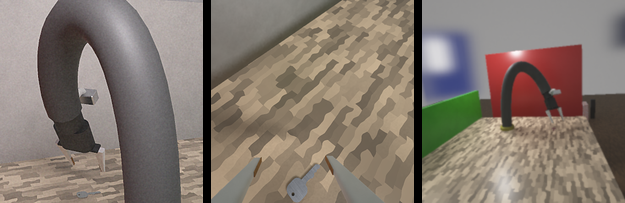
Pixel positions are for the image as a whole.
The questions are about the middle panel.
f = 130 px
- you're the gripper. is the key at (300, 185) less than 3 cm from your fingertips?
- No
